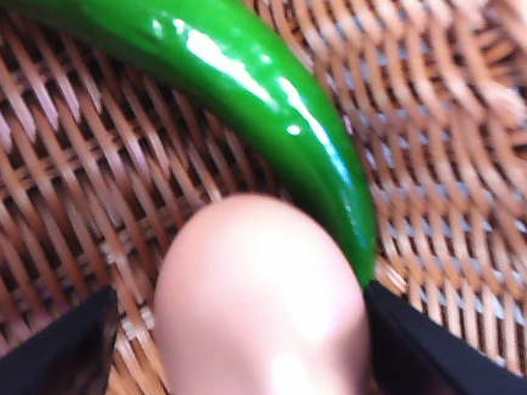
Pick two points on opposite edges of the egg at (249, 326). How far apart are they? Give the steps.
True size ≈ 4.1 cm
Endpoints: (155, 326), (367, 326)
Size in the image = 367 - 155 = 212 px
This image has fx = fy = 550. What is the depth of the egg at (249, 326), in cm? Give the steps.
Depth = focal length * true size / size in the image = 550 * 4.1 / 212 = 10.6 cm
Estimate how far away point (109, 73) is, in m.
0.131
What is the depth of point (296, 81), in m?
0.117
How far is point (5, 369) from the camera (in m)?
0.087
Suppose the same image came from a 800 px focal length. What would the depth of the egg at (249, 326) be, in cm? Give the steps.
Depth = focal length * true size / size in the image = 800 * 4.1 / 212 = 15.5 cm
